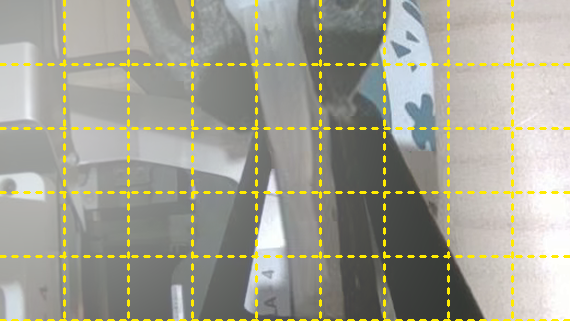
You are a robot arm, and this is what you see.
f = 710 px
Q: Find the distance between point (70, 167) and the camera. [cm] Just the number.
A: 48.6
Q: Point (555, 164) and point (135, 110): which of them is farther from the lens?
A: point (135, 110)
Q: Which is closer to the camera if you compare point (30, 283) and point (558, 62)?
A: point (558, 62)
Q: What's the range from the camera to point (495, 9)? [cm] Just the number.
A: 24.6
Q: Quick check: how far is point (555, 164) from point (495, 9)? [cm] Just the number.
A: 5.7
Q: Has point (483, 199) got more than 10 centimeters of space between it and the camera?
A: Yes.
